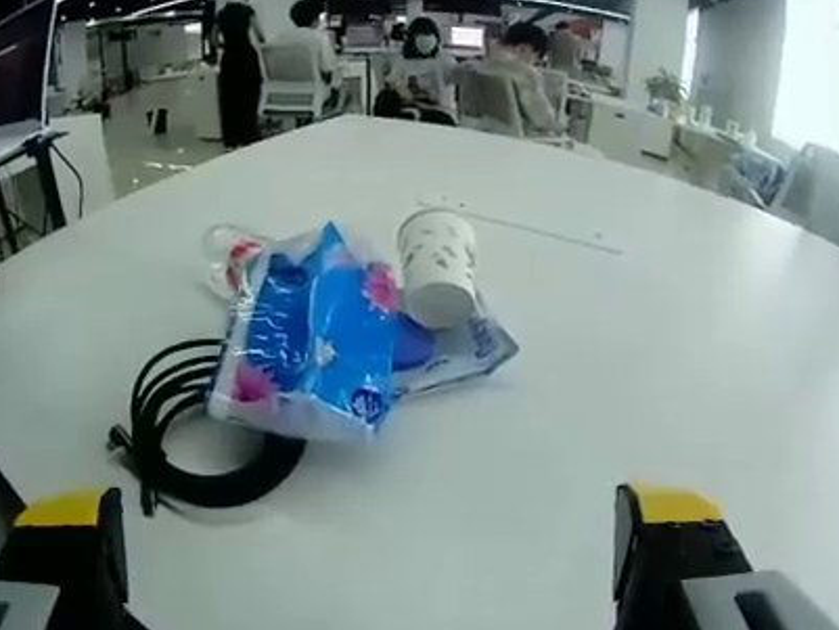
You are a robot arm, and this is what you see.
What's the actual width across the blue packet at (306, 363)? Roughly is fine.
107 millimeters.

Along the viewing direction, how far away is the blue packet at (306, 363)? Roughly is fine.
232 millimeters.

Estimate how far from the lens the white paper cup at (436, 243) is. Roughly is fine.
343 millimeters.

